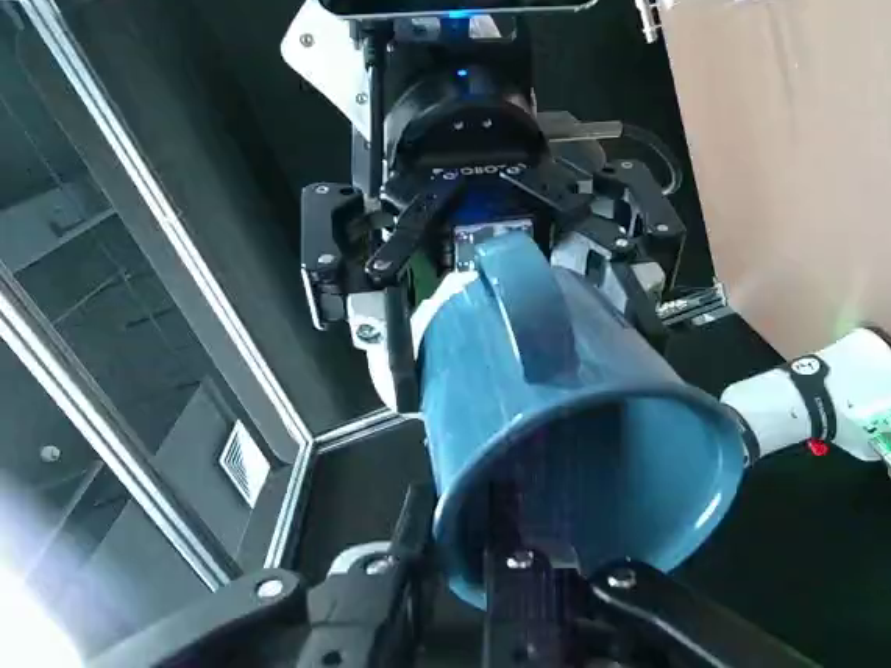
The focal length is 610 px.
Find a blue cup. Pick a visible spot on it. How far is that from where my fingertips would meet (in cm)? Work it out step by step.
Where the fingertips would meet: pixel (468, 507), depth ~ 15.6 cm
Blue cup: pixel (553, 403), depth ~ 12.6 cm
Forward = object depth - fingertip depth = 12.6 - 15.6 = -3.0 cm
Right of the fingertips ~ 1.9 cm
Down from the fingertips ~ -3.2 cm
Distance = sqrt(forward**2 + right**2 + down**2) = sqrt((-3.0)**2 + 1.9**2 + (-3.2)**2) = 4.8 cm
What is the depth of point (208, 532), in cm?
103.4
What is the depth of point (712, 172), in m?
1.302
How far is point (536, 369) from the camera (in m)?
0.132
